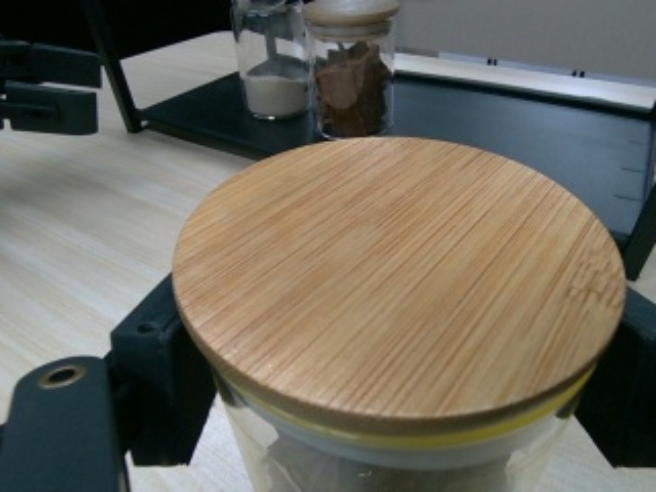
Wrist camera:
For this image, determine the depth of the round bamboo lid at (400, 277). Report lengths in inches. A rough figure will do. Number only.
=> 2
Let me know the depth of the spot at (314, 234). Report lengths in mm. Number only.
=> 62
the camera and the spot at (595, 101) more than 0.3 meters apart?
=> yep
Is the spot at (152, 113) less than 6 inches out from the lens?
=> nope
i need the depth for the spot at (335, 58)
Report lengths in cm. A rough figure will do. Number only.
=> 31
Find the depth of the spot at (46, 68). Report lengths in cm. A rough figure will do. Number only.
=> 30
